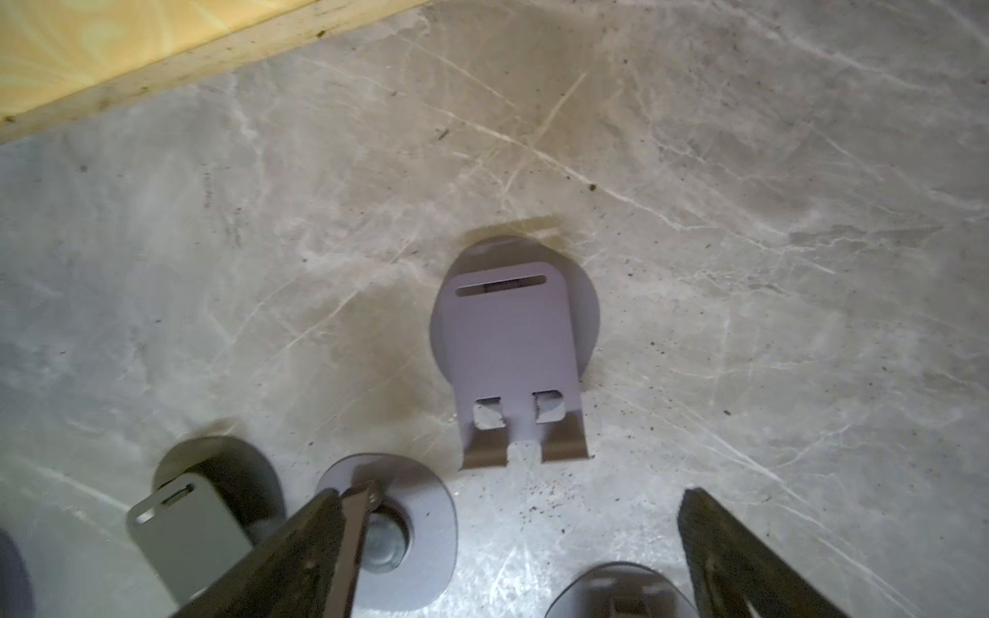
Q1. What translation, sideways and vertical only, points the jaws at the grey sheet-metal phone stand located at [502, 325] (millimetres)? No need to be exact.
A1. 2 millimetres to the left and 9 millimetres up in the tool frame.

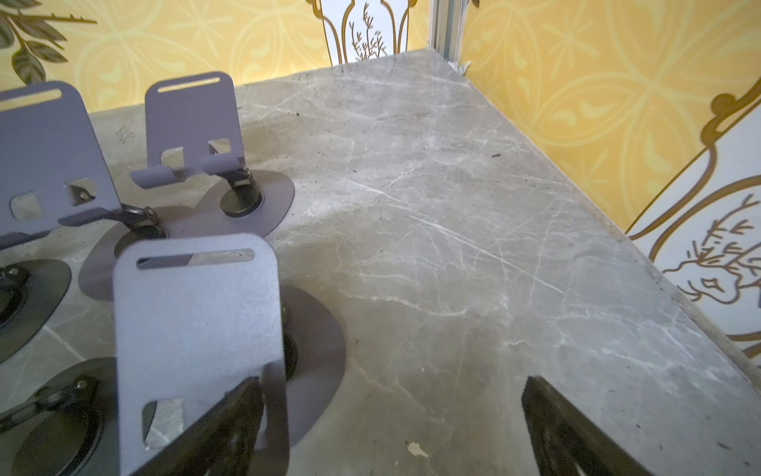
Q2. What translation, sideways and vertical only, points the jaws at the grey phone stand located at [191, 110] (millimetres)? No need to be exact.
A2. 132 millimetres to the left and 80 millimetres up in the tool frame.

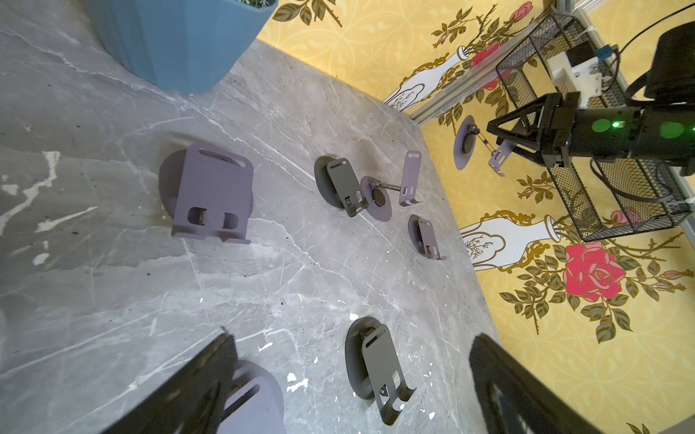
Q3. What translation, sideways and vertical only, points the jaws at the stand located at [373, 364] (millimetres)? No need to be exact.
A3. 28 millimetres to the right and 187 millimetres down in the tool frame.

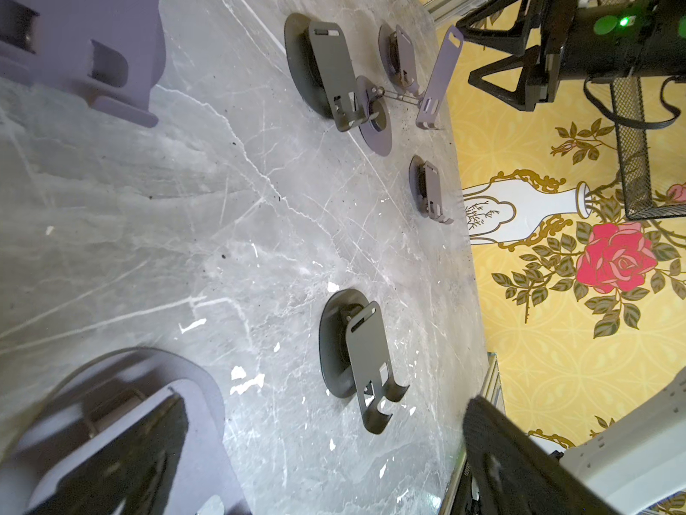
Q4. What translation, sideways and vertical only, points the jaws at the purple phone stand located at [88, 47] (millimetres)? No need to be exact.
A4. 90 millimetres to the left and 103 millimetres up in the tool frame.

